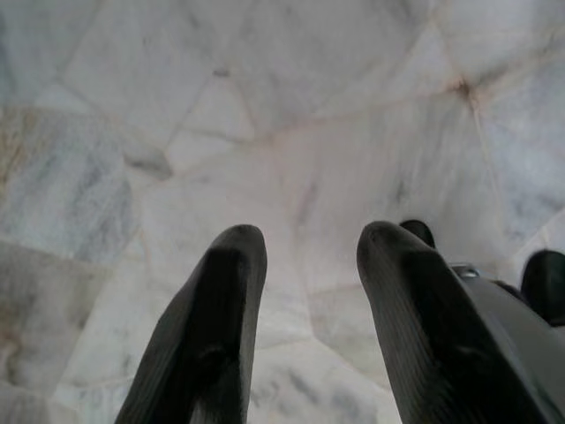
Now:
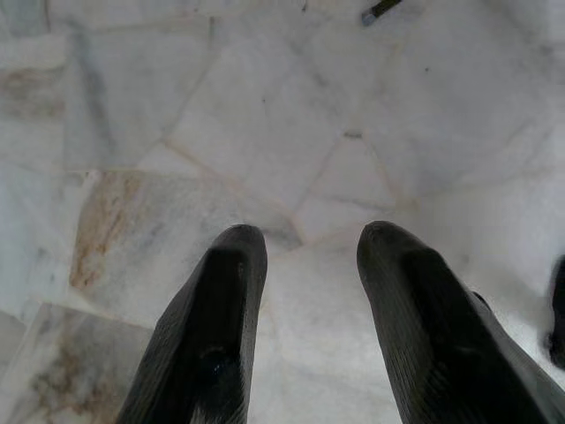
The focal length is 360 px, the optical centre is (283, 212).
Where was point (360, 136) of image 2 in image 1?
[227, 74]
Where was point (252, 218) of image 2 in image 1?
[130, 151]
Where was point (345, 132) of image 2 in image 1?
[214, 70]
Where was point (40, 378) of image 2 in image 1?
out of view
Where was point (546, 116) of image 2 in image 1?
[392, 56]
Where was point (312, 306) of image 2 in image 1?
[180, 232]
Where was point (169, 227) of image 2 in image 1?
[61, 160]
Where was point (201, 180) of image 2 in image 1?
[89, 116]
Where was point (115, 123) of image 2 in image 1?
[16, 61]
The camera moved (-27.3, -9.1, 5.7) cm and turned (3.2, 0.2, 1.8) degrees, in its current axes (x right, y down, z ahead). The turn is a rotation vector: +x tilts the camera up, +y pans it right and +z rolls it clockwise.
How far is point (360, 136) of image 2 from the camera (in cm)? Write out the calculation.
Match in image 1: (227, 74)
Lens distortion: small
Without the rotation = (227, 74) rotated by (-3.2, -0.2, -1.8) degrees = (223, 98)
Shift in x = 223 - 360 = -137 px
Pixels from centre = 223 - 283 = -60 px
Depth = (focal length · move right - pixels from centre · move ahead) / shift = (360 · (-27.3) - (-60) · 5.7) / (-137) = (-9828 - (-342)) / (-137) = -9486 / (-137) = 69.2 cm
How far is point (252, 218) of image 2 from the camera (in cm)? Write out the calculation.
Match in image 1: (130, 151)
Lens distortion: small
Without the rotation = (130, 151) rotated by (-3.2, -0.2, -1.8) degrees = (128, 176)
Shift in x = 128 - 252 = -124 px
Pixels from centre = 128 - 283 = -155 px
Depth = (focal length · move right - pixels from centre · move ahead) / shift = (360 · (-27.3) - (-155) · 5.7) / (-124) = (-9828 - (-883.5)) / (-124) = -8944.5 / (-124) = 72.1 cm
